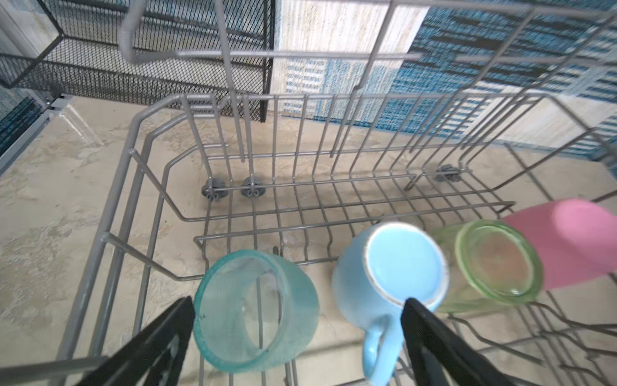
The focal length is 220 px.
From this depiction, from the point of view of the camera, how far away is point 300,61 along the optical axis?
375mm

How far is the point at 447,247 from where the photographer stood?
188mm

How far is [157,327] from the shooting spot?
0.231 ft

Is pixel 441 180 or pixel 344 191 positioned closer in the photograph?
pixel 344 191

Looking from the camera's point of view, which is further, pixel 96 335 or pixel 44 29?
pixel 44 29

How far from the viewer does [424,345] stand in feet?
0.271

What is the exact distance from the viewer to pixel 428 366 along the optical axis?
0.082 meters

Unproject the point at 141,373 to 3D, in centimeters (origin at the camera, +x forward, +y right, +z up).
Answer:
(6.1, -4.4, -5.0)

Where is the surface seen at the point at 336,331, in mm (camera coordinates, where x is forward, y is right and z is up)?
(251, 47, -158)

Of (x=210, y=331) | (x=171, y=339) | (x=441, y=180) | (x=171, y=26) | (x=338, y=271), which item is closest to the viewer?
(x=171, y=339)

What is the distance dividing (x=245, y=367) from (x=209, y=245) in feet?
0.643

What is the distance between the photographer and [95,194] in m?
0.299

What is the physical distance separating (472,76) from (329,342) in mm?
473

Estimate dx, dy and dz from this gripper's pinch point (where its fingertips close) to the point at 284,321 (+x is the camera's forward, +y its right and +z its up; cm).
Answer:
(2.2, -0.5, -1.7)

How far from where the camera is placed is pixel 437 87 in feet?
1.333

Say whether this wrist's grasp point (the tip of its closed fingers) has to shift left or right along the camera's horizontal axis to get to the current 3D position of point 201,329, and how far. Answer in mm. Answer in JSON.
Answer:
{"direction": "left", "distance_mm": 51}

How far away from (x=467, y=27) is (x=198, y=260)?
1.653 feet

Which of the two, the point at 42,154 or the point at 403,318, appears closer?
the point at 403,318

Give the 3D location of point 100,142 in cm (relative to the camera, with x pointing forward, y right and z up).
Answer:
(34.4, -31.2, 6.6)

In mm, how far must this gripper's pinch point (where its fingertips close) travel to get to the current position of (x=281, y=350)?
48

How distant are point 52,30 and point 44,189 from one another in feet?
0.746

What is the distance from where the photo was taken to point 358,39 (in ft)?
1.141

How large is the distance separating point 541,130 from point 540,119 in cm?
3.6

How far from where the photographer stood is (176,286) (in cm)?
25.5

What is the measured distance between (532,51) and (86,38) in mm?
718

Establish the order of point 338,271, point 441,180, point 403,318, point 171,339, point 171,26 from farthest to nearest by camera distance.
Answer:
point 441,180 > point 171,26 > point 338,271 > point 403,318 > point 171,339

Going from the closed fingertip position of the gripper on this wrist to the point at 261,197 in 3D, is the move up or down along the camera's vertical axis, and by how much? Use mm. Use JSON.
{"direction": "up", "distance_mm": 35}
